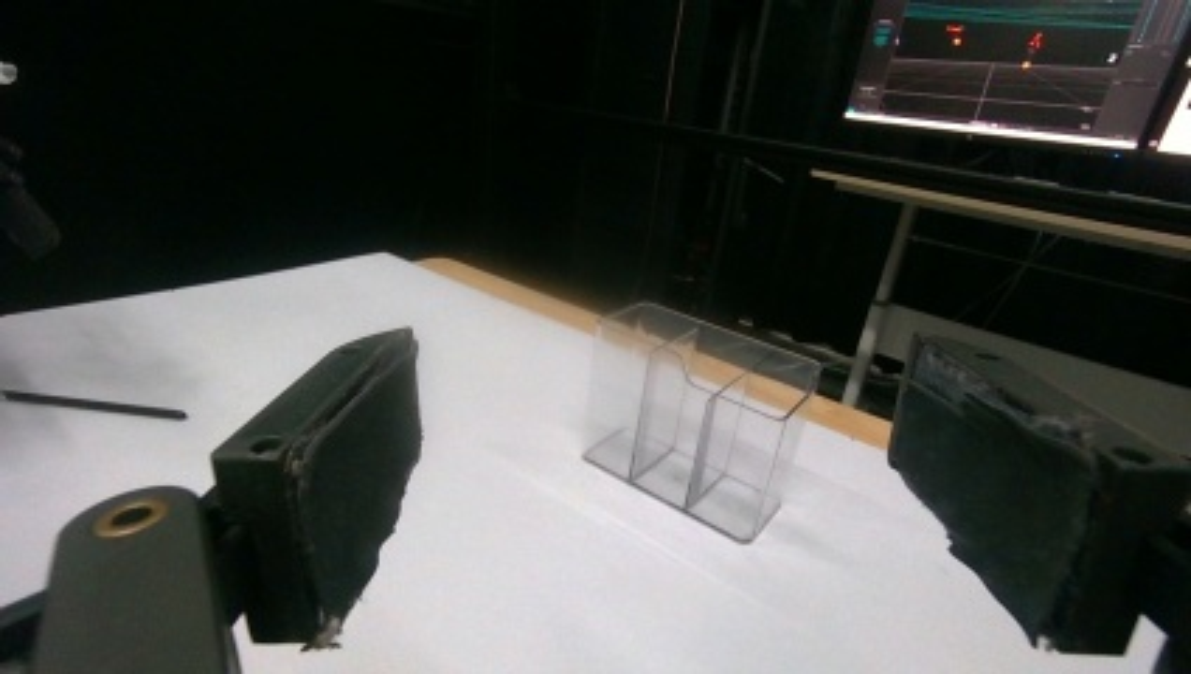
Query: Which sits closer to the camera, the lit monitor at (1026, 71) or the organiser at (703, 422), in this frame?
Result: It looks like the organiser is nearer.
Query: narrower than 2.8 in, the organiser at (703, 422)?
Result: No
